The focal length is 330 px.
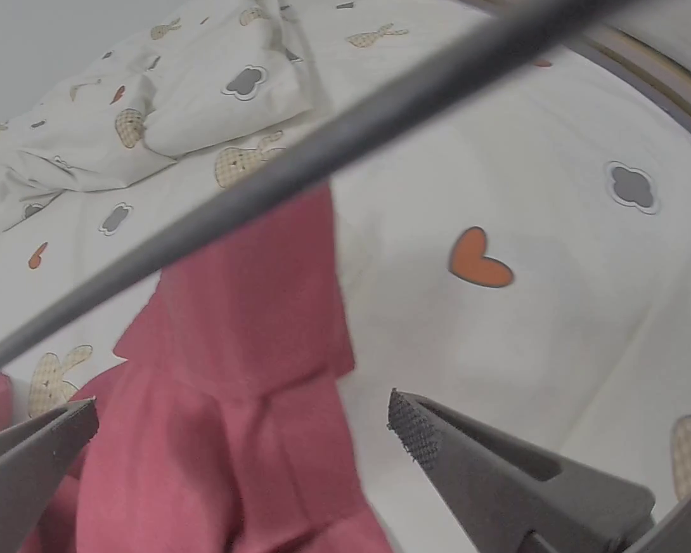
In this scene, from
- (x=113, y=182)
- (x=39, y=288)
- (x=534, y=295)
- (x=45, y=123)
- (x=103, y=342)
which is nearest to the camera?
(x=534, y=295)

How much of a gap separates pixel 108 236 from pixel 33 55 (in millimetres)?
811

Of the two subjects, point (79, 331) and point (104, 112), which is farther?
point (104, 112)

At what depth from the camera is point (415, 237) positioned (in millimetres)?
216

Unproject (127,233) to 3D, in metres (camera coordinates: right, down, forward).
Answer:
(-0.211, -0.040, 0.270)

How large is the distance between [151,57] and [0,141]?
52.8 cm

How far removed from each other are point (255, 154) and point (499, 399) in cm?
27.4

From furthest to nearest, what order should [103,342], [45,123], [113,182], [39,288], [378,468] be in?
[45,123]
[113,182]
[39,288]
[103,342]
[378,468]

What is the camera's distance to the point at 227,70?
0.283m

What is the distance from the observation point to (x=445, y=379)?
0.169 m

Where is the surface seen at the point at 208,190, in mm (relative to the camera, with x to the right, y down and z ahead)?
(-126, -81, 282)

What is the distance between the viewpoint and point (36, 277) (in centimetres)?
26.5

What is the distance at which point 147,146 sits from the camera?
280mm

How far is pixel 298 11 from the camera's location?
0.519 metres

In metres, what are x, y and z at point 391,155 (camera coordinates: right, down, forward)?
(0.040, -0.094, 0.258)

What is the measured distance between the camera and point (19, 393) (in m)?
0.188

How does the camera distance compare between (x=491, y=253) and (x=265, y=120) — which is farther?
(x=265, y=120)

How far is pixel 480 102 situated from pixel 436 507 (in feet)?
0.986

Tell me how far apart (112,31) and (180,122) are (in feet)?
2.253

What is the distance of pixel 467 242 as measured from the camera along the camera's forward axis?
0.683 feet

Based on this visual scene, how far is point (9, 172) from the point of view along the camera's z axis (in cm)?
30.4

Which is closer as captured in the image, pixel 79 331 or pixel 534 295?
pixel 534 295
